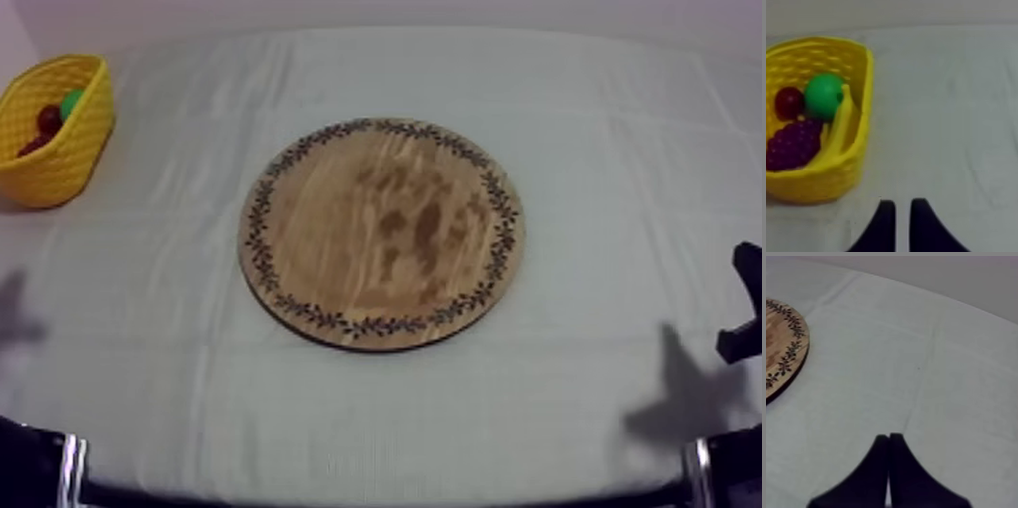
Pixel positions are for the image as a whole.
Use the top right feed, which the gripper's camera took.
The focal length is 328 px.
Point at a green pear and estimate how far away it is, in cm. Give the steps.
Location: (824, 95)
Edge pixels: (814, 116), (831, 74)
Size in the image = √((831 − 814)² + (116 − 74)²) = 45 px
Actual size ≈ 6.7 cm
Distance = focal length × actual size / size in the image = 328 × 6.7 / 45 = 48.8 cm
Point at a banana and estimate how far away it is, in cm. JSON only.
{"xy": [842, 123], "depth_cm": 43.7}
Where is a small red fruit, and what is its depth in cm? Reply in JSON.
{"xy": [789, 102], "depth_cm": 47.5}
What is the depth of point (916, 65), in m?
0.570
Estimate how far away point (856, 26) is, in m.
0.651
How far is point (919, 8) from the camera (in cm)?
62.0
